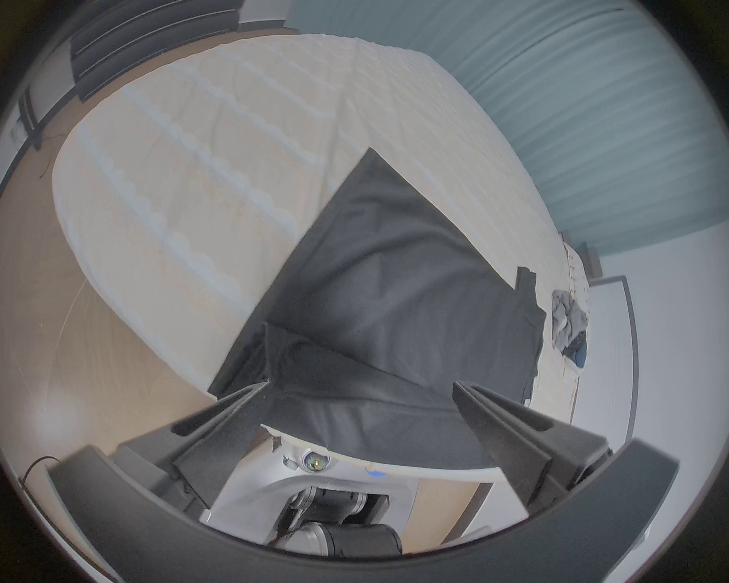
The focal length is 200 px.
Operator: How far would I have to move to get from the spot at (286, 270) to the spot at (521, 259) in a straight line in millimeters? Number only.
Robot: 549
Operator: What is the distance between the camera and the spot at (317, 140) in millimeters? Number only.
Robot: 196
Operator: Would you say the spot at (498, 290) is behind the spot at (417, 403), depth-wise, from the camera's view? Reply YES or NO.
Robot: YES
